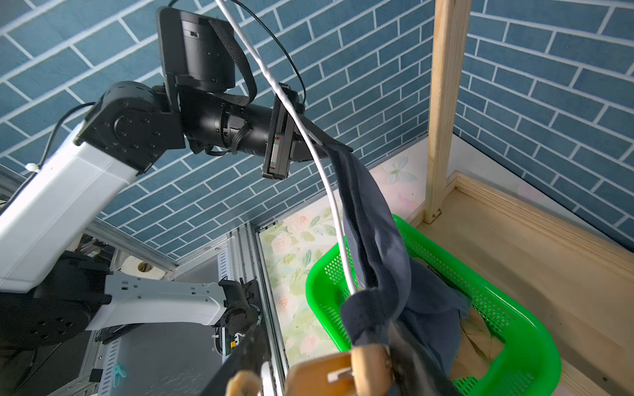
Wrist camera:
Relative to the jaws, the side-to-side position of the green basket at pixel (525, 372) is 31.1 cm right.
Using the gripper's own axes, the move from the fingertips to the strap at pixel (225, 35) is 9.0 cm left, 12.8 cm up and 18.9 cm forward.
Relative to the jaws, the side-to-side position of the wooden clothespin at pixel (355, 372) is 1.5 cm right.
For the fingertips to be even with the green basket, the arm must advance 13.7 cm.
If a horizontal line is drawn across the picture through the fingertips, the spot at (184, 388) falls below it.
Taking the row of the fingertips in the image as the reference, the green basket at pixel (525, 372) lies below it.
